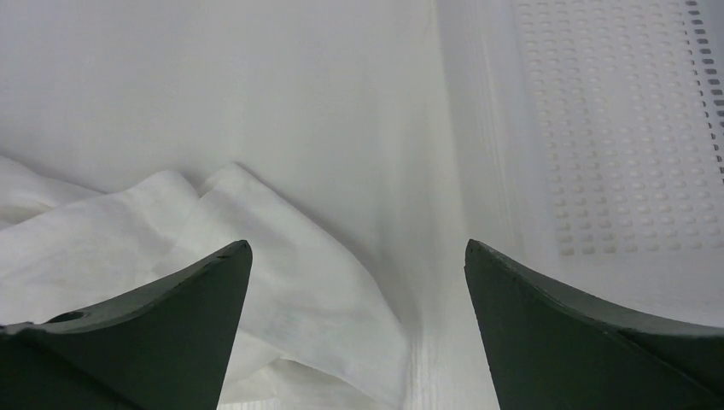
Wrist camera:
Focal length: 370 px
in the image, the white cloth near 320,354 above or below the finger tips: Below
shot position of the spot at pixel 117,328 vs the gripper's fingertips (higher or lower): Lower
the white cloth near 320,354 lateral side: Left
